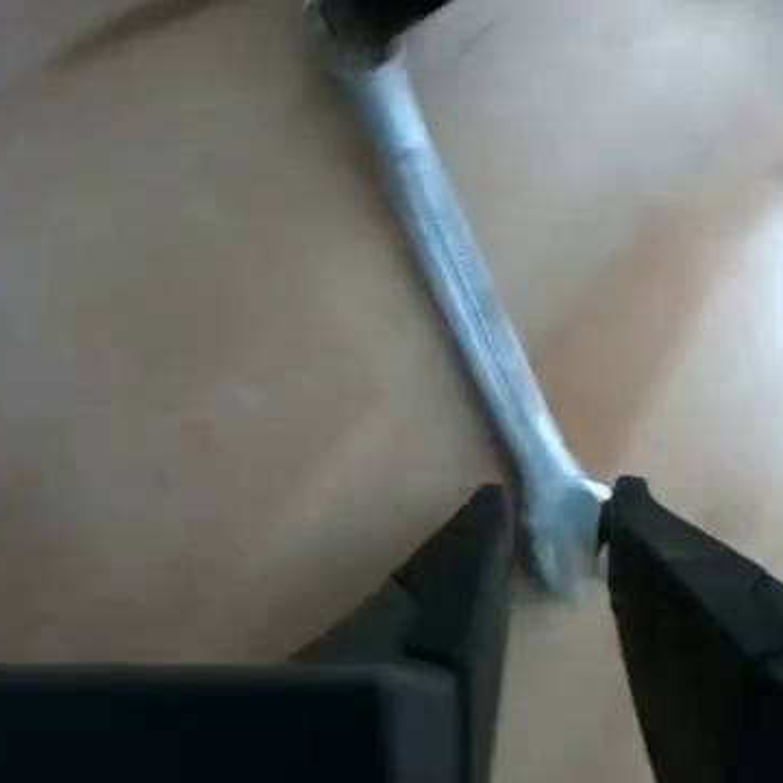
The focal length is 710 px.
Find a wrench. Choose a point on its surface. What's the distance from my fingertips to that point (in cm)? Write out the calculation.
Where the fingertips would meet: pixel (563, 521), depth ≈ 11.0 cm
Wrench: pixel (560, 496), depth ≈ 12.7 cm
Forward = object depth − fingertip depth = 12.7 − 11.0 = 1.7 cm
Right of the fingertips ≈ 0.1 cm
Down from the fingertips ≈ -0.1 cm
Straight-line distance = √(forward² + right² + down²) = √(1.7² + 0.1² + (-0.1)²) = 1.7 cm
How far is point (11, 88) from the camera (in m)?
0.086
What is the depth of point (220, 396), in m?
0.096
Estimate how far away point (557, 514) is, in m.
0.127
